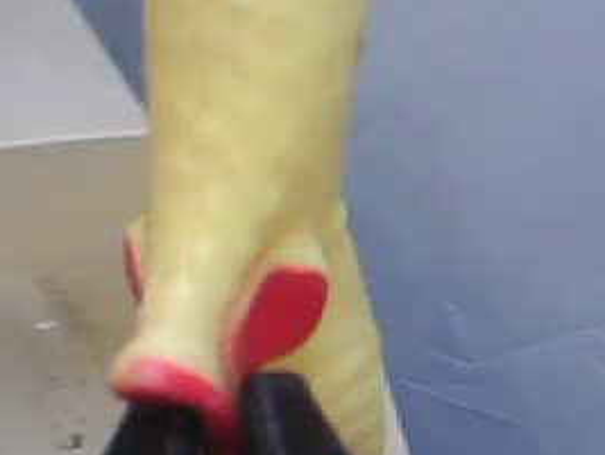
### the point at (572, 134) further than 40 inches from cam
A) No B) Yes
A

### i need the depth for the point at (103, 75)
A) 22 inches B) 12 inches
A

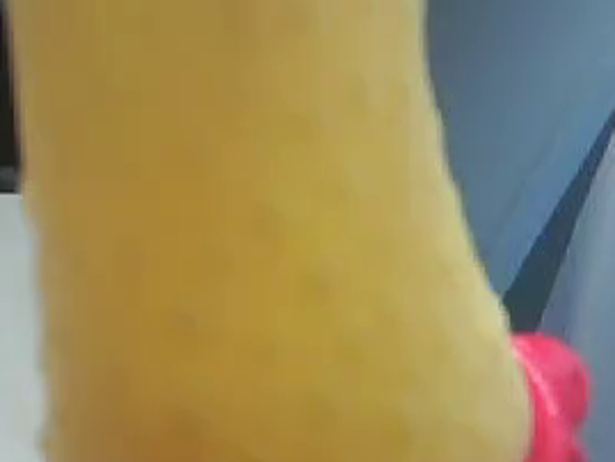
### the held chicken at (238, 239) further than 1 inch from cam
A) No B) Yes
B

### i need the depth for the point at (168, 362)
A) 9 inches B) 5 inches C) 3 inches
C

